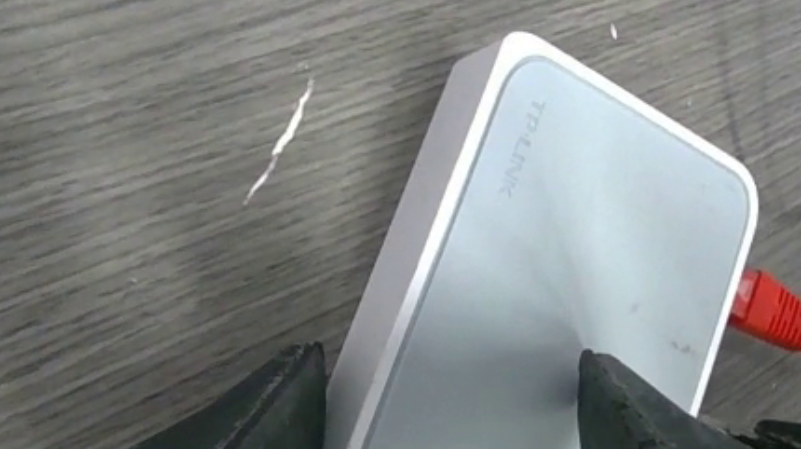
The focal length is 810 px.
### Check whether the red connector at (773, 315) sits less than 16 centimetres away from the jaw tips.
yes

